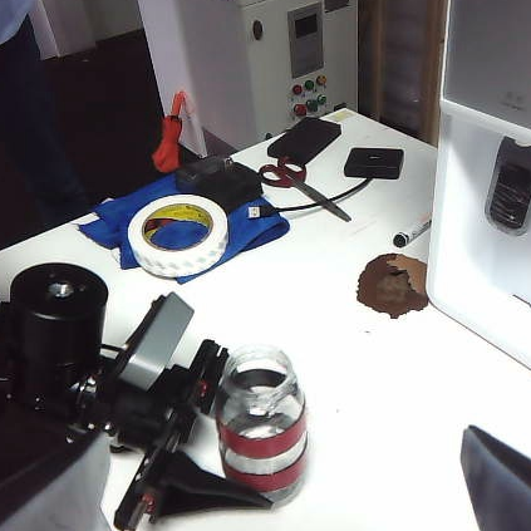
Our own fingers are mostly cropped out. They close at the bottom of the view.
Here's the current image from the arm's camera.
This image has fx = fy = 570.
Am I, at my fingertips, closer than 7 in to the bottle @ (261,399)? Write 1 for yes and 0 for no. 0
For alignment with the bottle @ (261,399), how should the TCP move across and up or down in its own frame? 0.1 in to the left, 6.6 in down
